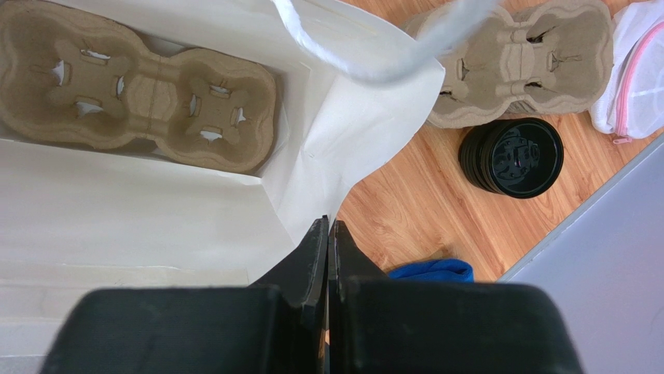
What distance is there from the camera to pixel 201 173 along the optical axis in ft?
1.00

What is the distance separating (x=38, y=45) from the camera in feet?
0.75

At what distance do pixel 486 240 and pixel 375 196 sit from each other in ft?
0.62

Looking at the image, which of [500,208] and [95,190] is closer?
[95,190]

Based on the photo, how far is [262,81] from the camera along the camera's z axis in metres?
0.28

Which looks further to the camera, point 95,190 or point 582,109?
point 582,109

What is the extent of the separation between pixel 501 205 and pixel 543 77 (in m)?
0.18

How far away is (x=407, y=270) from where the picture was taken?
17.32 inches

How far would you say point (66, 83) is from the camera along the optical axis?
24.3 cm

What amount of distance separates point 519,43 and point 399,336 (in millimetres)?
362

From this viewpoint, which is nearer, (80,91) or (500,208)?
(80,91)

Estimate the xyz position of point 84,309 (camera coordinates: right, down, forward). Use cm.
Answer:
(-2.5, 1.2, 3.3)

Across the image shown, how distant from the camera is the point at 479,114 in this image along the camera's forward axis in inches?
12.11

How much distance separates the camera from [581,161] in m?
0.49

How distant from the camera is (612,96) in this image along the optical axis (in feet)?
1.39

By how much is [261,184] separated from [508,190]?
27.2cm

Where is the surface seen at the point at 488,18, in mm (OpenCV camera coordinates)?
(143, -149, 295)
